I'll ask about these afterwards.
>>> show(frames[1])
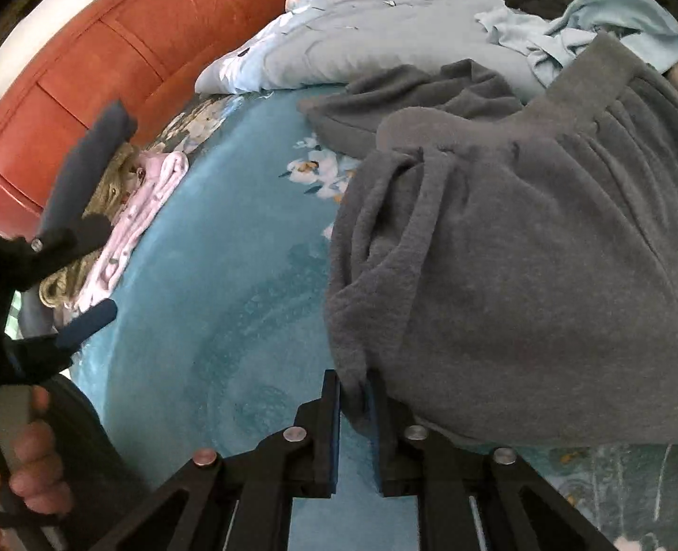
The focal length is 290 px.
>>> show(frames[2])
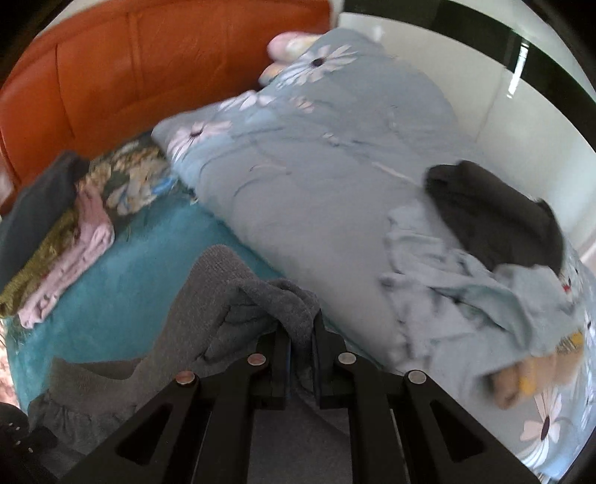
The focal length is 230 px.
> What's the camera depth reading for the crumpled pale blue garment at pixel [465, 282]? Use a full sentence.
From the lens, the crumpled pale blue garment at pixel [465, 282] is about 21.5 cm away.
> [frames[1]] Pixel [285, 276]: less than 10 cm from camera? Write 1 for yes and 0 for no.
0
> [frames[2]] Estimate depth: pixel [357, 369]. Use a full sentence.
Along the camera's viewing axis, pixel [357, 369] is 6.9 cm out.
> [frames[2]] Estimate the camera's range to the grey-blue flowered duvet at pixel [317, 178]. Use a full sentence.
Measured from the camera, the grey-blue flowered duvet at pixel [317, 178] is 40.1 cm away.
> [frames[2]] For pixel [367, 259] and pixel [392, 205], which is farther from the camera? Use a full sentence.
Checking pixel [367, 259] against pixel [392, 205], the farther from the camera turns out to be pixel [392, 205].
